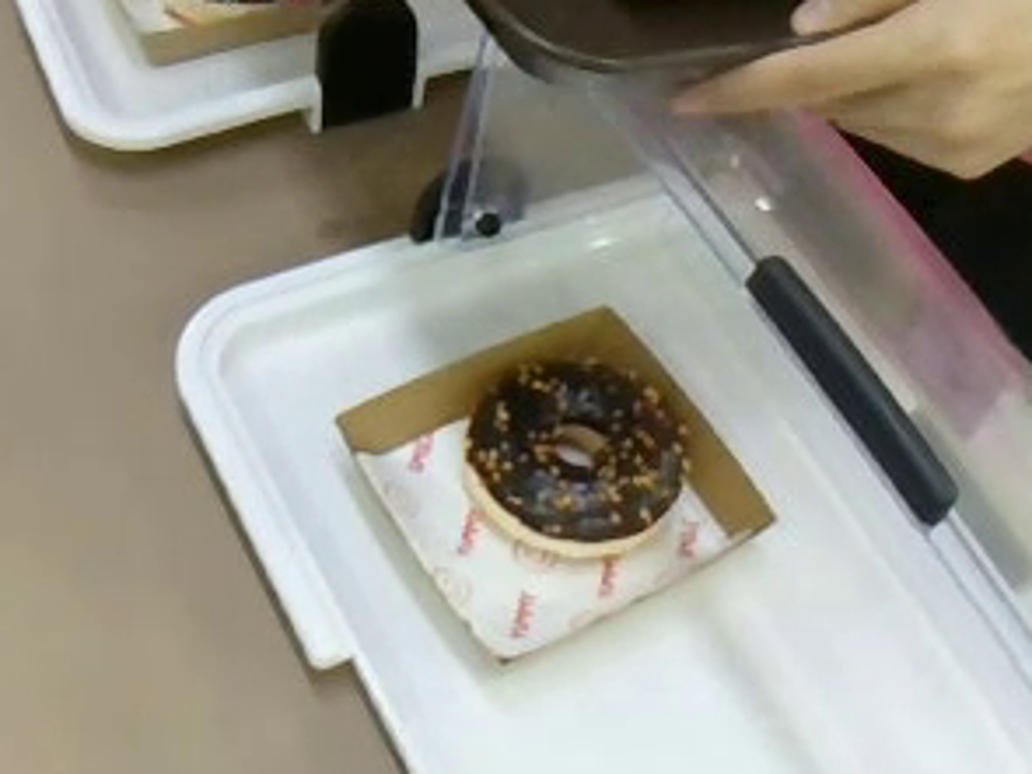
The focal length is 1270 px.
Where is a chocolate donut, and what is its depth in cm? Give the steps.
Location: (575, 464)
Edges: (467, 458), (683, 458)
Span in pixels = 683 - 467 = 216 px
Physical span ~ 9.1 cm
Depth = focal length * physical span / span in pixels = 1270 * 9.1 / 216 = 53.5 cm
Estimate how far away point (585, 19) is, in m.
0.38
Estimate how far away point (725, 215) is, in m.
0.38
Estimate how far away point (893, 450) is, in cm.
33.9
